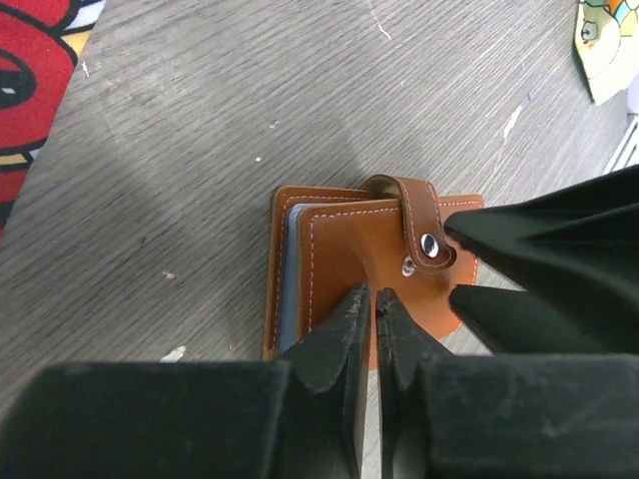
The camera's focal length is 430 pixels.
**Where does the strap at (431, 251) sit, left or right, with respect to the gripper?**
right

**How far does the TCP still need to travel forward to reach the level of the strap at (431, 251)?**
2 centimetres

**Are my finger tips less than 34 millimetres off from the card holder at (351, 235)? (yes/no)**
yes

